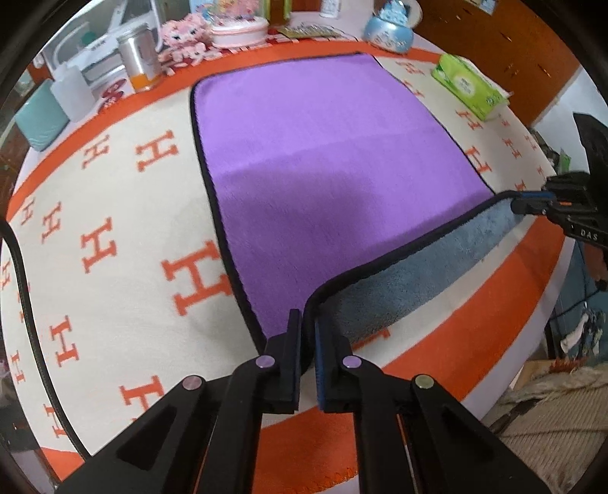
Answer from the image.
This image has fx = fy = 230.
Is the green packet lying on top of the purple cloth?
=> No, it's beside it.
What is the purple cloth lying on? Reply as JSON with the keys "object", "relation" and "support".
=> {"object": "purple cloth", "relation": "on", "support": "white tablecloth with orange H letters"}
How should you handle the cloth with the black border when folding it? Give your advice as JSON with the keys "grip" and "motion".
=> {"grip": "pinch the black border firmly near a corner", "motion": "lift and fold it over slowly, keeping the edge taut so it doesn't bunch up"}
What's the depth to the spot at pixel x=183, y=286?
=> About 15.5 cm
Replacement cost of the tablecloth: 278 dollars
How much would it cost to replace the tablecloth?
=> 278 dollars
